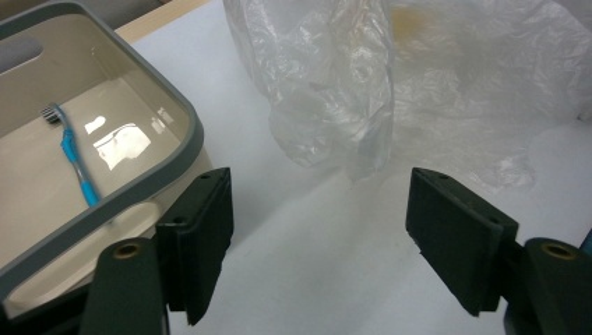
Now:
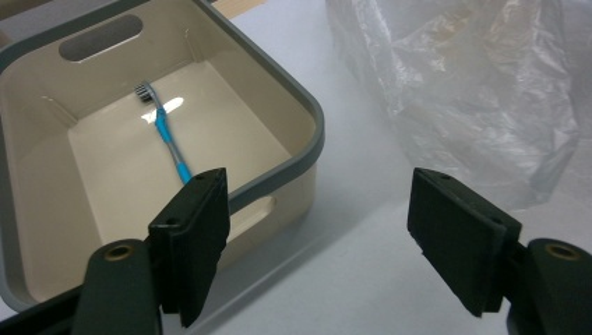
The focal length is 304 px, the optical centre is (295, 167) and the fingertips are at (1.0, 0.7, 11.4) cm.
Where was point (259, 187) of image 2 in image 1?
[131, 193]
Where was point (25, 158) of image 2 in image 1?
out of view
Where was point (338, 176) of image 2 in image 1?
[246, 177]
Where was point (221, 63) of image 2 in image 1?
[129, 79]
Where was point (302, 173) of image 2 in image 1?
[180, 175]
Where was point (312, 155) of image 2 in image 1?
[188, 154]
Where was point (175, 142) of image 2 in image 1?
[81, 161]
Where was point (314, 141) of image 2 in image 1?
[188, 139]
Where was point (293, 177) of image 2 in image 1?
[171, 180]
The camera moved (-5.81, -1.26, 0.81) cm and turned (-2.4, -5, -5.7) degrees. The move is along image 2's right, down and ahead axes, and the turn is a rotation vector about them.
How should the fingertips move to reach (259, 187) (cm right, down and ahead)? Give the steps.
Same point in image 1: (131, 193)
Lens distortion: small
Corrected for the turn = (131, 193) rotated by (2.4, 5, 5.7) degrees = (163, 165)
Shift in x = 163 - 259 = -96 px
Pixels from centre = 163 - 295 = -132 px
Depth = (focal length · move right - pixels from centre · move ahead) / shift = (304 · (-5.81) - (-132) · 0.81) / (-96) = (-1766.24 - (-106.92)) / (-96) = -1659.32 / (-96) = 17.3 cm
Right of the camera = (x - centre x) · depth / focal length = (259 - 295) · 17.3 / 304 = -2.0 cm
Down from the camera = (y - centre y) · depth / focal length = (187 - 167) · 17.3 / 304 = 1.1 cm
From the fingertips = (right, down, depth) - fingertips = (-2.0, 1.1, 17.3) - (1.0, 0.7, 11.4) = (-3.0, 0.4, 5.9) cm
If I closed now, would that point be between the fingertips? no
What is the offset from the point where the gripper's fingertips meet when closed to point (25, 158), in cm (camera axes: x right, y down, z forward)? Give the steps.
Same point in image 1: out of view, so can't triangulate
Depth by eye ≈ 22.7 cm
Right of the camera ≈ -20.4 cm
Down from the camera ≈ -0.7 cm
From the fingertips = (right, down, depth) - fingertips = (-20.4, -0.7, 22.7) - (1.0, 0.7, 11.4) = (-21.4, -1.4, 11.3) cm
If I closed now, would that point be between the fingertips? no
